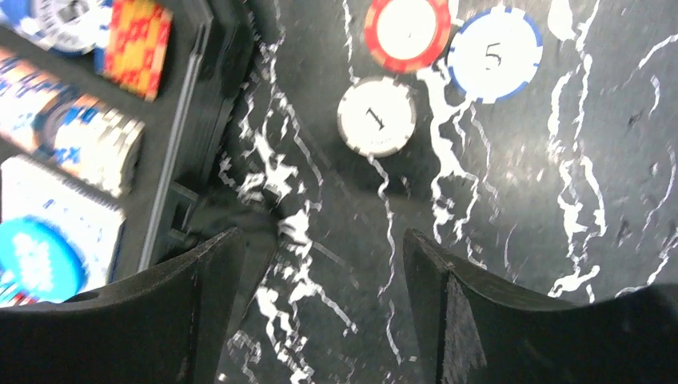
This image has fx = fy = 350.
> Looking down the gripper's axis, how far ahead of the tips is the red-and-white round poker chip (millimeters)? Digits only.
80
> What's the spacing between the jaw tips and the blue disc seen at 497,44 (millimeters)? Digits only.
116
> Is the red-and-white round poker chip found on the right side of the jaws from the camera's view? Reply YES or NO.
YES
